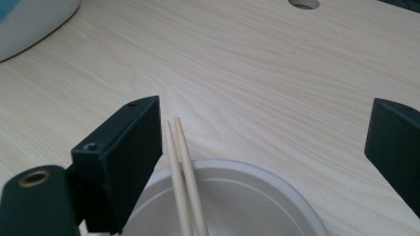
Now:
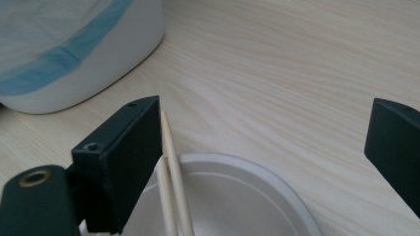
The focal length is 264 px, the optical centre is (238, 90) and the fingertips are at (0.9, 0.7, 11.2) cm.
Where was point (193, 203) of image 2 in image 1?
[206, 208]
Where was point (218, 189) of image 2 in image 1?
[231, 195]
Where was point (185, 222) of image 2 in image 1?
[201, 224]
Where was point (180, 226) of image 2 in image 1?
[195, 228]
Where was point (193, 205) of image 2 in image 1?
[206, 209]
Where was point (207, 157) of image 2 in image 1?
[220, 164]
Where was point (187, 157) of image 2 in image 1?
[200, 163]
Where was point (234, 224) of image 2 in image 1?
[245, 229]
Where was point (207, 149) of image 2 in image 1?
[216, 155]
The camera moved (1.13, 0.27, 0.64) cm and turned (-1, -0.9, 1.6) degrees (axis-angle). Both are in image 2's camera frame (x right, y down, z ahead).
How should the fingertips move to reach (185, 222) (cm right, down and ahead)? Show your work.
In image 1: (201, 224)
Lens distortion: small
Corrected for the turn = (201, 224) rotated by (1, 0.9, -1.6) degrees = (209, 219)
Shift in x = 209 - 185 = 24 px
Pixels from centre = 209 - 238 = -29 px
Depth = (focal length * move right - pixels from centre * move ahead) / shift = (264 * 1.13 - (-29) * 0.64) / 24 = (298.32 - (-18.56)) / 24 = 316.88 / 24 = 13.2 cm
Right of the camera = (x - centre x) * depth / focal length = (185 - 238) * 13.2 / 264 = -2.6 cm
Down from the camera = (y - centre y) * depth / focal length = (222 - 90) * 13.2 / 264 = 6.6 cm
Offset = (right, down, depth) - fingertips = (-2.6, 6.6, 13.2) - (0.9, 0.7, 11.2) = (-3.5, 5.9, 2.0) cm
Is that point where the fingertips would close? no
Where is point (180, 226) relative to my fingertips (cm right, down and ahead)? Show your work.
In image 1: (195, 228)
Lens distortion: small
Corrected for the turn = (195, 228) rotated by (1, 0.9, -1.6) degrees = (203, 223)
Shift in x = 203 - 180 = 23 px
Pixels from centre = 203 - 238 = -35 px
Depth = (focal length * move right - pixels from centre * move ahead) / shift = (264 * 1.13 - (-35) * 0.64) / 23 = (298.32 - (-22.4)) / 23 = 320.72 / 23 = 13.9 cm
Right of the camera = (x - centre x) * depth / focal length = (180 - 238) * 13.9 / 264 = -3.1 cm
Down from the camera = (y - centre y) * depth / focal length = (226 - 90) * 13.9 / 264 = 7.2 cm
Offset = (right, down, depth) - fingertips = (-3.1, 7.2, 13.9) - (0.9, 0.7, 11.2) = (-4.0, 6.5, 2.7) cm
Is that point where the fingertips would close? no
